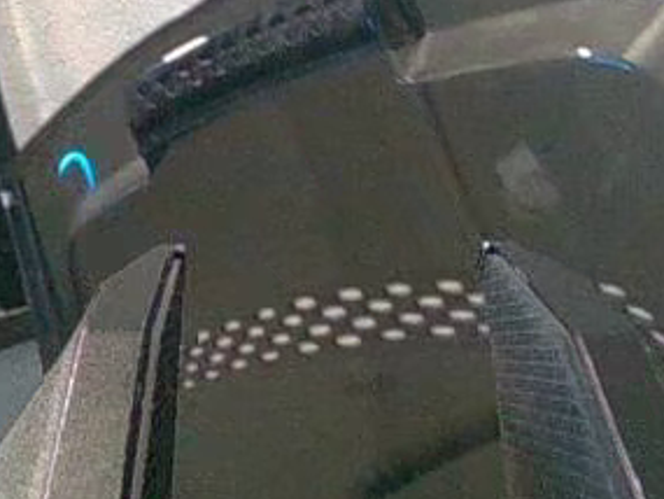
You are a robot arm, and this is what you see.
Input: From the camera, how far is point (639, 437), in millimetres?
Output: 80 mm
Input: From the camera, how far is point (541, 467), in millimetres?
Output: 93 mm
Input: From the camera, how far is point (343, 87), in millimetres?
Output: 378 mm
